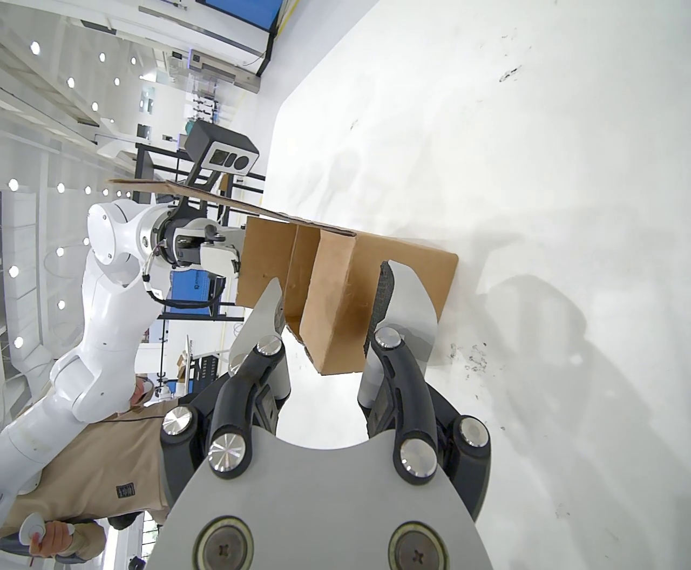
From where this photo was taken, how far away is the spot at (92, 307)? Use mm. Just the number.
327

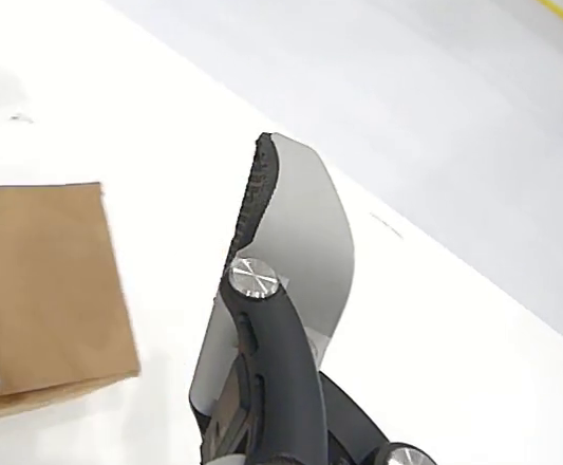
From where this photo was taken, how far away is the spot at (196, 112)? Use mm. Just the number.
362

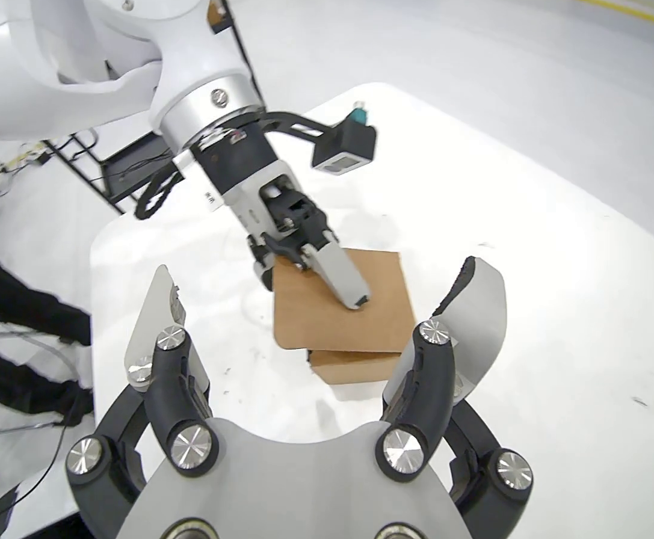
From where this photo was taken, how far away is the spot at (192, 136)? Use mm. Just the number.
178

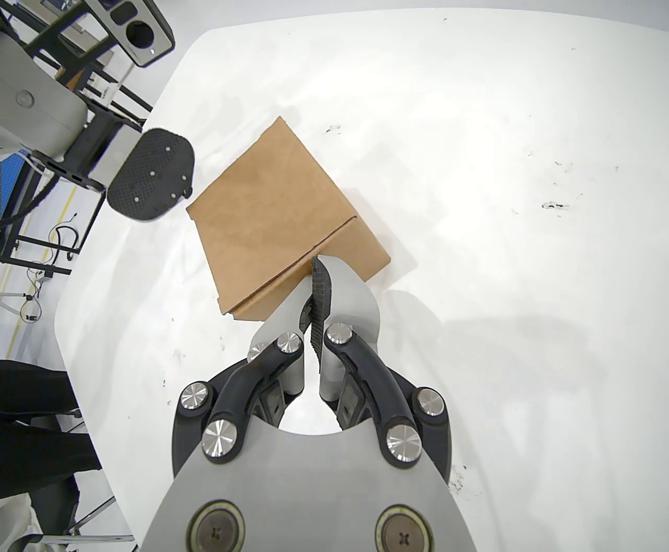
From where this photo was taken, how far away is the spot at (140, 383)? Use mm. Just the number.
284

